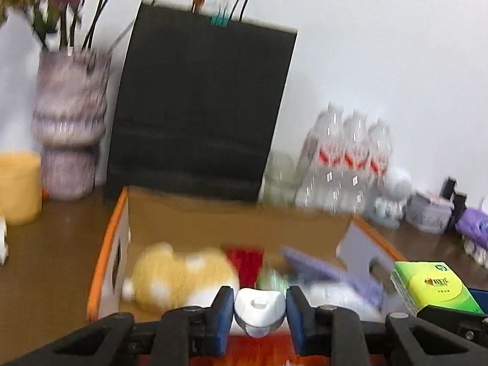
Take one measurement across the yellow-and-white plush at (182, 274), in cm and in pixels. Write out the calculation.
Physical span ~ 10.7 cm
Edge pixels: (123, 284), (233, 266)
Apparent span = sqrt((233 - 123)**2 + (284 - 266)**2) = 111 px
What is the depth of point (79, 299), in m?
0.285
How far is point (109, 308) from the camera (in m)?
0.237
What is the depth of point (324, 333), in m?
0.096
